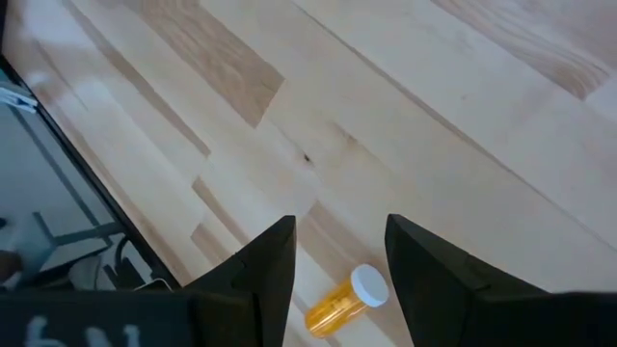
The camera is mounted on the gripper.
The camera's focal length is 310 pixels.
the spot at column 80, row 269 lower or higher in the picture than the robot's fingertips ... lower
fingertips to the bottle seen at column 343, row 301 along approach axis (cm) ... 7
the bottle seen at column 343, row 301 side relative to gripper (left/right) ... right
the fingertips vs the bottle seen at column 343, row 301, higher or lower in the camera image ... higher
